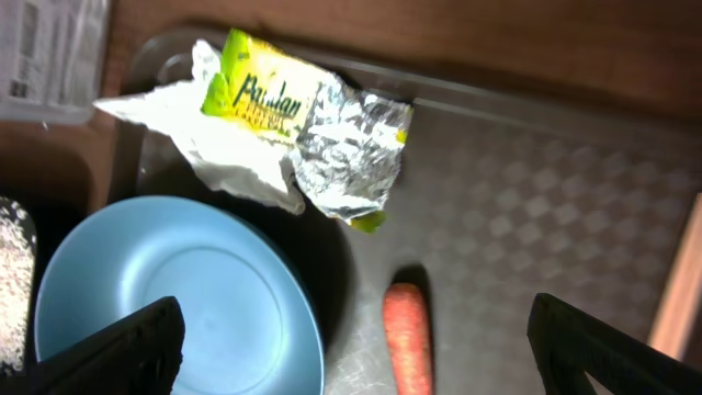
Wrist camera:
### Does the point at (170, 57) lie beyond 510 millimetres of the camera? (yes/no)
No

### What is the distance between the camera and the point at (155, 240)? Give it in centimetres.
I'd say 25.6 centimetres.

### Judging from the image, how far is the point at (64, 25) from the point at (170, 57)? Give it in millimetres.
It comes to 64 millimetres.

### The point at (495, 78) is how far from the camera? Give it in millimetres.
Its depth is about 222 millimetres.

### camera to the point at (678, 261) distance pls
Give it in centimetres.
It's 20.8 centimetres away.

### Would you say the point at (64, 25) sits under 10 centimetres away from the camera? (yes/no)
No

